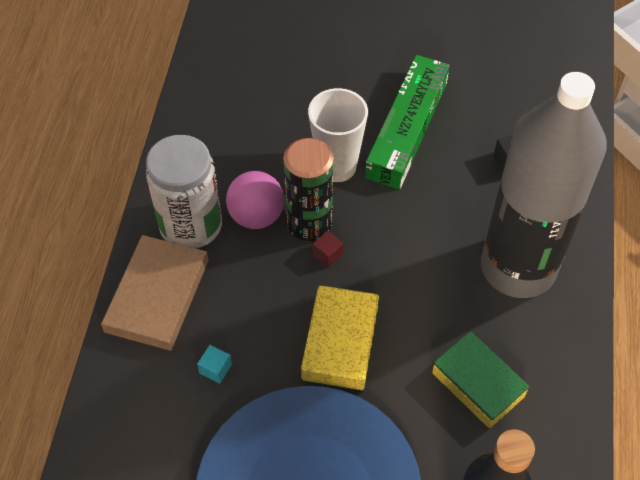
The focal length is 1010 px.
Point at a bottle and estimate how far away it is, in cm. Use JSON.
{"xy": [543, 190], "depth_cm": 96.3}
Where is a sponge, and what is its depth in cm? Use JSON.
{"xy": [480, 379], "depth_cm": 105.4}
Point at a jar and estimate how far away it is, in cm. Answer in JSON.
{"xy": [184, 191], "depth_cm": 107.4}
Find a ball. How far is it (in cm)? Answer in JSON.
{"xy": [255, 199], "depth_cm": 113.3}
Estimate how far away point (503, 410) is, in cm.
103.6
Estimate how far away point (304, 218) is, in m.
1.131
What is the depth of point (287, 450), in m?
1.037
